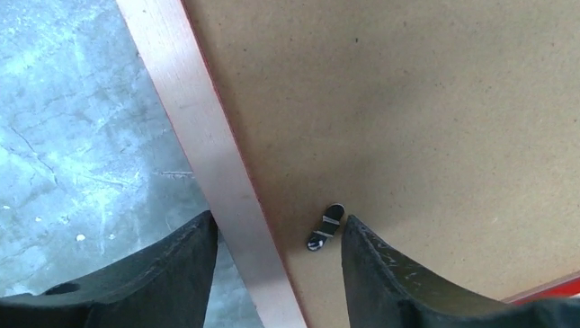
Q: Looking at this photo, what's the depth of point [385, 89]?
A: 13.1 cm
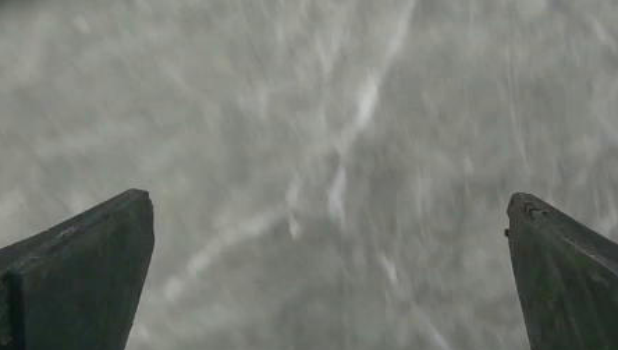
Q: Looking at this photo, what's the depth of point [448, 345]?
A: 19.8 cm
